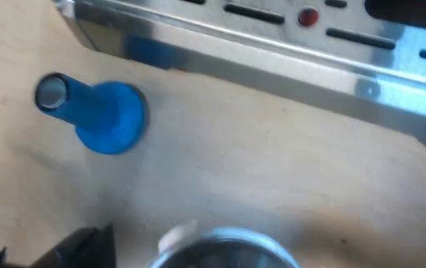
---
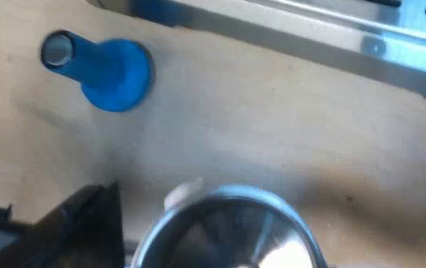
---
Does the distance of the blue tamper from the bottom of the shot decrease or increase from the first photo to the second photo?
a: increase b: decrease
a
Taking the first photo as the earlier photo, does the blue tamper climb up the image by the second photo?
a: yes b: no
a
